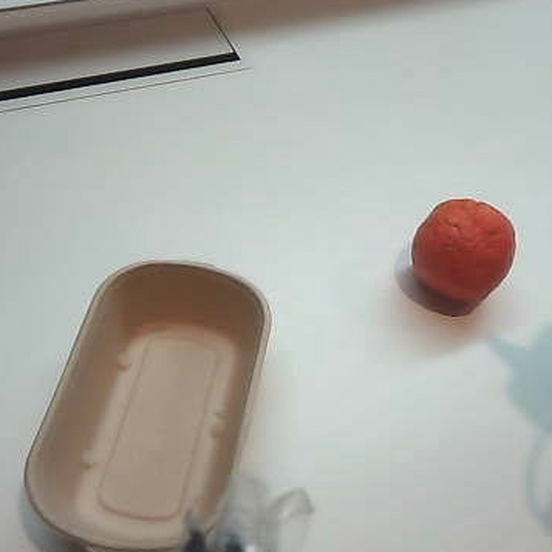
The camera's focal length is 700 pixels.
- Is the wrinkled red-orange ball more than 40 millimetres wide, edge to edge? Reply YES or NO.
= YES
